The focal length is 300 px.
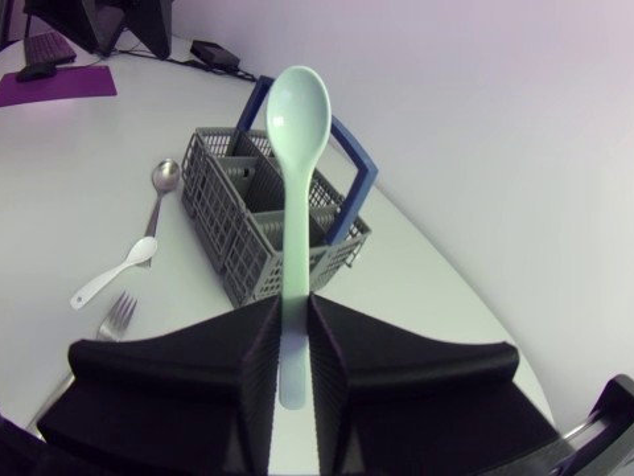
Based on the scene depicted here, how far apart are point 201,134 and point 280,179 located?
126 mm

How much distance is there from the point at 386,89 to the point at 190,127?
1.605 feet

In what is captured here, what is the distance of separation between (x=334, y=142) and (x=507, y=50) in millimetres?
540

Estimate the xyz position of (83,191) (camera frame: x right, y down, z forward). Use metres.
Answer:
(-0.329, -0.063, 0.328)

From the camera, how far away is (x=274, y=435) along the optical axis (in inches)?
9.76

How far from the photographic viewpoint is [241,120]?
0.38 meters

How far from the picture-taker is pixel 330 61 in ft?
2.56

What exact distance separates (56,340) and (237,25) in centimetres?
129.4

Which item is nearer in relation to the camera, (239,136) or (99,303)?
(99,303)

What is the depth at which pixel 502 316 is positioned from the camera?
1.984ft

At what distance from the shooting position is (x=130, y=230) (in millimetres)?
332

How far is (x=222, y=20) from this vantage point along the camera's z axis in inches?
41.91

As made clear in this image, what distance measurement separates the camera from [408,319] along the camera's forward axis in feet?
1.51

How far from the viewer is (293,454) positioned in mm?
241

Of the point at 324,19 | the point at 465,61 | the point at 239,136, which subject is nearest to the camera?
the point at 239,136

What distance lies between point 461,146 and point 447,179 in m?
0.09

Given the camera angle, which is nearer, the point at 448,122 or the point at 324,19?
the point at 448,122

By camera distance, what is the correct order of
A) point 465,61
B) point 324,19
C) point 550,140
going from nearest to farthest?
point 550,140
point 465,61
point 324,19

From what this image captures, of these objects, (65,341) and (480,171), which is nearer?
(65,341)

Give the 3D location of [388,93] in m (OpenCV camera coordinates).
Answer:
(0.189, -0.367, 0.691)

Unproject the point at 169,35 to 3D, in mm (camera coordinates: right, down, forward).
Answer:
(-117, -163, 180)

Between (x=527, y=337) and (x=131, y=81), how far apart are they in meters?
1.21

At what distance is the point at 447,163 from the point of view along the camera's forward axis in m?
0.64
